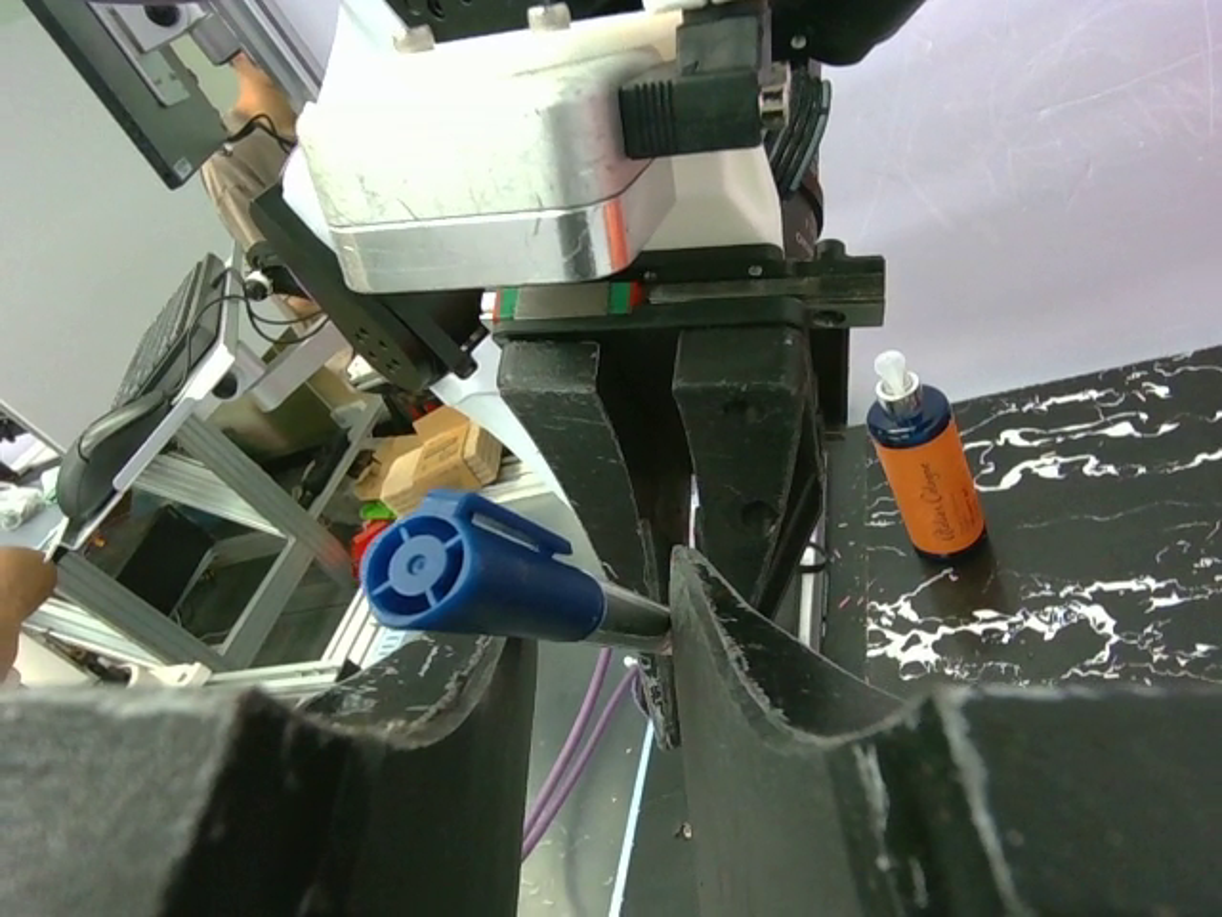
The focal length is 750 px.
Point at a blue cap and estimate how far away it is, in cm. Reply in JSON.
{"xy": [461, 564], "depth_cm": 8.1}
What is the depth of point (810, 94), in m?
0.180
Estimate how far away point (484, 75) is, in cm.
8.8
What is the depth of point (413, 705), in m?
0.072
